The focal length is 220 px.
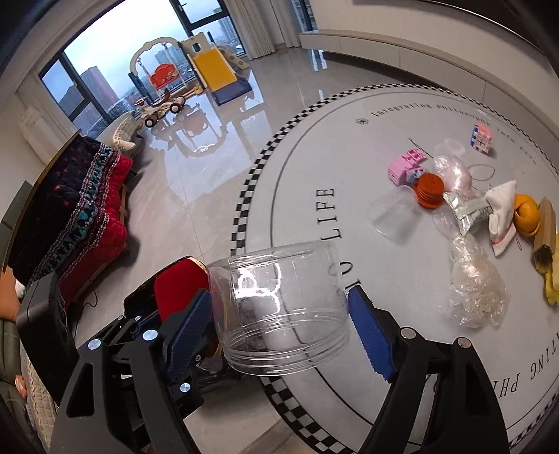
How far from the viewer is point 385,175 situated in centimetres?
26.4

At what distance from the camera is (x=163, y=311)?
16.3 cm

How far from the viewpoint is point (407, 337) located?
0.066m

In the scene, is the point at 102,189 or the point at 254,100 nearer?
the point at 102,189

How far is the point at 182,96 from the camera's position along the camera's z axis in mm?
1952

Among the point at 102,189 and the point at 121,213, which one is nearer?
the point at 102,189

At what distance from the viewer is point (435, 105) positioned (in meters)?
0.320

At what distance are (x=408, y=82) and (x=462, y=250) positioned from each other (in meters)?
1.778

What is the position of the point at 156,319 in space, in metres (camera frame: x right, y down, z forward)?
(-0.117, 0.080, 0.169)

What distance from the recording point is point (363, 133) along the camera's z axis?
31.8cm

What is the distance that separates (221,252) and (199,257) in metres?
0.103

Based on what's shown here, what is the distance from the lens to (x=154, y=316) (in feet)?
0.550

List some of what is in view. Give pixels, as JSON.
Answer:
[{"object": "window", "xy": [105, 66]}]

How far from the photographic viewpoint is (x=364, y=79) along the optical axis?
126.6 centimetres

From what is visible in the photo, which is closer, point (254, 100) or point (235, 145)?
point (235, 145)

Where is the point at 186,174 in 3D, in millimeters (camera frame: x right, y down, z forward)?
(-555, -366, 1149)

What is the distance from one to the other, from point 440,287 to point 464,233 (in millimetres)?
62

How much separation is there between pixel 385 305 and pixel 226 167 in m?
1.044
